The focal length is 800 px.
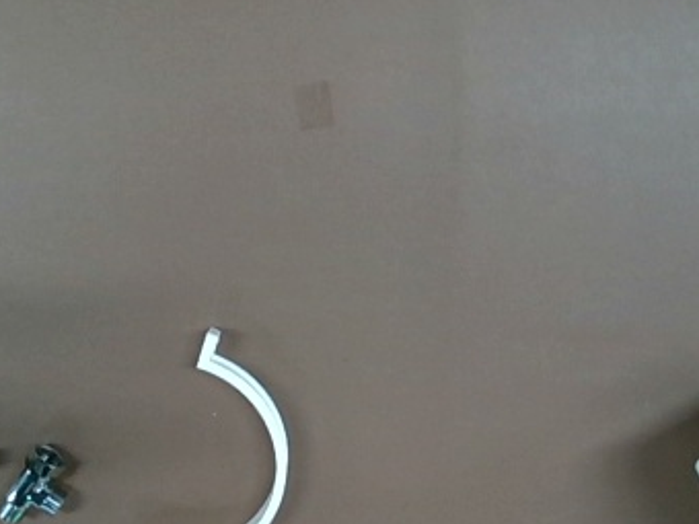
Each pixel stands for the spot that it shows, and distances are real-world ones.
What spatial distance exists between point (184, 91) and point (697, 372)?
0.406 metres

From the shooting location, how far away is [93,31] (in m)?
0.522

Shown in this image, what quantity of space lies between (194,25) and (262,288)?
0.588 feet

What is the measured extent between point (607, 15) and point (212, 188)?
0.284 m

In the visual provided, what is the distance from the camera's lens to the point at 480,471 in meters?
0.571

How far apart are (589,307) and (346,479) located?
8.26 inches

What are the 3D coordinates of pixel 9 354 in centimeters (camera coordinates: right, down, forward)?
(-23.9, 6.5, 54.5)

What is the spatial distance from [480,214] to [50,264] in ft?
0.971

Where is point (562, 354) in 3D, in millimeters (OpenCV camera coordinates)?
(149, 65, 563)

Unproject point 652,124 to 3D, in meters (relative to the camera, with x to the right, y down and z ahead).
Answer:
(0.202, -0.091, 0.547)

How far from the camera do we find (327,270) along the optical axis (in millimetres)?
548

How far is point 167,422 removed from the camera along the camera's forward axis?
55.6 centimetres

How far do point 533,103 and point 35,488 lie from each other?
1.424 ft

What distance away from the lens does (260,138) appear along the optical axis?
1.757ft

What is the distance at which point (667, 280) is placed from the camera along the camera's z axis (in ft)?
1.837

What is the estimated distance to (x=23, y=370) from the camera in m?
0.547

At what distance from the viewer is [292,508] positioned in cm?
56.8

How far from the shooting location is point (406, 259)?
0.550 m
